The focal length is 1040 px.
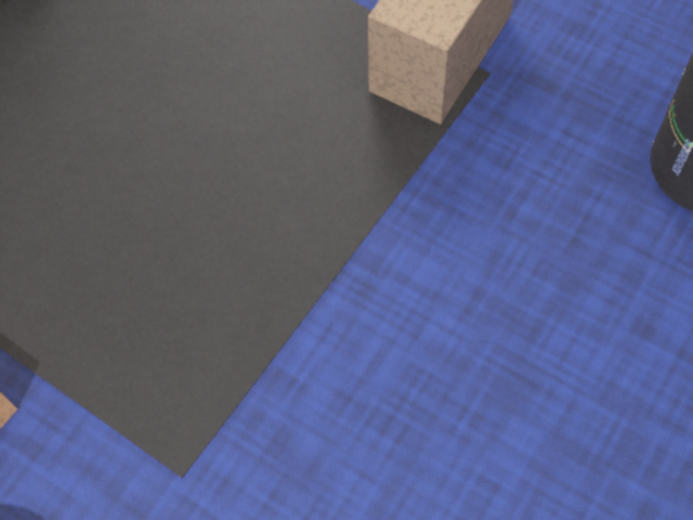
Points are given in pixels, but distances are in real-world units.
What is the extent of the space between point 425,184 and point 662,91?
0.485 feet

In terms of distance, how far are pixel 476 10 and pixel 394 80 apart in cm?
6.0

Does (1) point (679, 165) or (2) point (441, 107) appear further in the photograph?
(2) point (441, 107)

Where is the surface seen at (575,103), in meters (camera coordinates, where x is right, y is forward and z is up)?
(0.129, 0.587, 0.088)

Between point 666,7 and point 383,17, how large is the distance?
7.53 inches

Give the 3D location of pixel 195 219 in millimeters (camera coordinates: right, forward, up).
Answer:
(-81, 559, 22)

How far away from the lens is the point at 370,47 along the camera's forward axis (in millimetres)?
554

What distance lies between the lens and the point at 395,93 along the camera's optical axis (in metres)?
0.579

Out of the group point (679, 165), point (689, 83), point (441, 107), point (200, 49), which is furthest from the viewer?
point (200, 49)

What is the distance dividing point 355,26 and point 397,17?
0.086m

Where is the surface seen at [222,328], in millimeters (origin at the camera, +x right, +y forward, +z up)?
(-63, 530, -35)

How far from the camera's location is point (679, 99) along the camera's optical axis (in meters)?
0.506

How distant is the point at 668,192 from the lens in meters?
0.549

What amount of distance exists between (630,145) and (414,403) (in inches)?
7.56

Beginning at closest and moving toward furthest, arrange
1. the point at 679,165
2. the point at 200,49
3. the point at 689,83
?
the point at 689,83, the point at 679,165, the point at 200,49

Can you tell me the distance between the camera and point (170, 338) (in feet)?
1.735

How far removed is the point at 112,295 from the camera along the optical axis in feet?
1.773

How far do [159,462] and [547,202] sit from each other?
0.797ft

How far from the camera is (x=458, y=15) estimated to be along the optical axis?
0.530 m

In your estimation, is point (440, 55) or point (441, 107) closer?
point (440, 55)

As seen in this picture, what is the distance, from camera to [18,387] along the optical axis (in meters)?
0.521

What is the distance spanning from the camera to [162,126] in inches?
23.06
